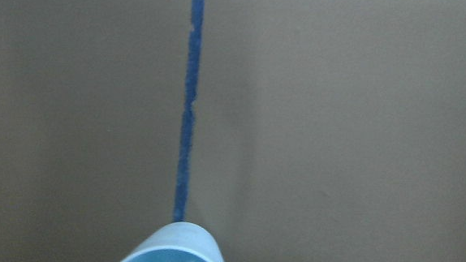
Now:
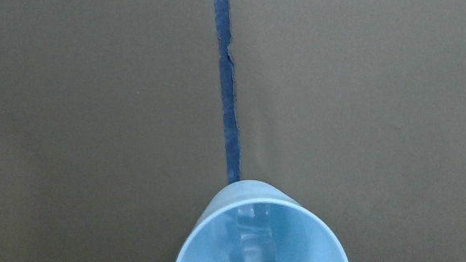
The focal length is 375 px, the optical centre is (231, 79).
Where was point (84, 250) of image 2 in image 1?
[40, 259]
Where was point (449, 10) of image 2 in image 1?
[386, 99]
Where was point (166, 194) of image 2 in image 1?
[118, 221]
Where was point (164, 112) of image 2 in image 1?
[128, 150]
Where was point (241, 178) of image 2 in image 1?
[184, 218]
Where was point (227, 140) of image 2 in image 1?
[178, 183]
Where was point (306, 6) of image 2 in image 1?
[264, 77]
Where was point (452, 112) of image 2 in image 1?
[376, 188]
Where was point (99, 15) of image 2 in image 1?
[88, 59]
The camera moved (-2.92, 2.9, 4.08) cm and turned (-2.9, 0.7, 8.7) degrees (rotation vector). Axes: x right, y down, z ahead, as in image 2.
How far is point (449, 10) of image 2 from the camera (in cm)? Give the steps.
In image 1: (386, 99)
Lens distortion: small
Without the rotation = (386, 99) rotated by (2.9, -0.7, -8.7) degrees = (381, 57)
Parallax in x = 381 - 449 = -68 px
Pixels from centre = 381 - 231 = 150 px
Depth = (focal length × move right - pixels from centre × move ahead) / parallax = (375 × (-2.92) - 150 × 4.08) / (-68) = (-1095 - 612) / (-68) = -1707 / (-68) = 25.1 cm
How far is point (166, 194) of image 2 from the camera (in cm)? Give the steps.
In image 1: (118, 221)
Lens distortion: small
Without the rotation = (118, 221) rotated by (2.9, -0.7, -8.7) degrees = (136, 216)
Parallax in x = 136 - 166 = -30 px
Pixels from centre = 136 - 231 = -95 px
Depth = (focal length × move right - pixels from centre × move ahead) / parallax = (375 × (-2.92) - (-95) × 4.08) / (-30) = (-1095 - (-387.6)) / (-30) = -707.4 / (-30) = 23.6 cm
